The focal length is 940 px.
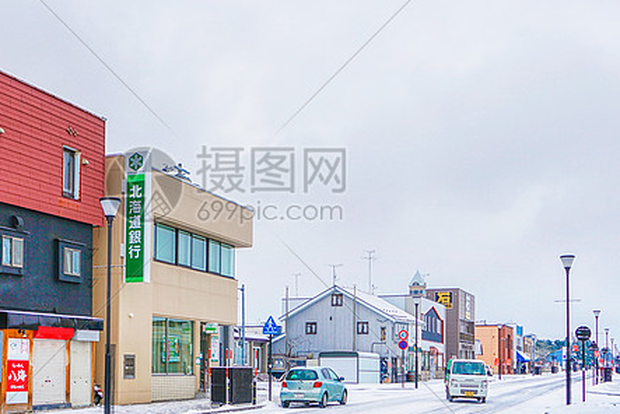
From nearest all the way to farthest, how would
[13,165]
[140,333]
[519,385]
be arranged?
[13,165] → [140,333] → [519,385]

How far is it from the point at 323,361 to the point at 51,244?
4444cm

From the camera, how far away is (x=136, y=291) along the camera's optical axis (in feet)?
110

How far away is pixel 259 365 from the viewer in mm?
78275

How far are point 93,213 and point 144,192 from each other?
199cm

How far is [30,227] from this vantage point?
2885 cm

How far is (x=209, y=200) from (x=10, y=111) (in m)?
12.6

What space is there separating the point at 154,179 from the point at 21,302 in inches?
296

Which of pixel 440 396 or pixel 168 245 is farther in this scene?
pixel 440 396

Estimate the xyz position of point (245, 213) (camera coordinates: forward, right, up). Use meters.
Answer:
(42.65, -2.95, -0.28)

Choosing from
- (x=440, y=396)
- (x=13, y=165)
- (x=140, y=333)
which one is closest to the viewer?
(x=13, y=165)

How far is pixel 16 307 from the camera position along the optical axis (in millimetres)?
27796

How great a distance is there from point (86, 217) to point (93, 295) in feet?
9.80

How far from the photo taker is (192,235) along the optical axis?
3807 centimetres

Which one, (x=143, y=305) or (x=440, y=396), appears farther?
(x=440, y=396)

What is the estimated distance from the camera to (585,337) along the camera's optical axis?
41.9m

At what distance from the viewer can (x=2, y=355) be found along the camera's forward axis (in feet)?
84.7

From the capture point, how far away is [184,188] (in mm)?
36290

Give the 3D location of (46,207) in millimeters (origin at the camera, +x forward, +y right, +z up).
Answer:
(29475, -8433, -27)

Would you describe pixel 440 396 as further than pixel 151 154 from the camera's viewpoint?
Yes

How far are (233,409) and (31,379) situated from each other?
26.0ft

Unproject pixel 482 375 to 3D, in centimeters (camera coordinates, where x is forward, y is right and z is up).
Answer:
(4252, 754, -744)

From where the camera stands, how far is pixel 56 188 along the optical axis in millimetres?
30132
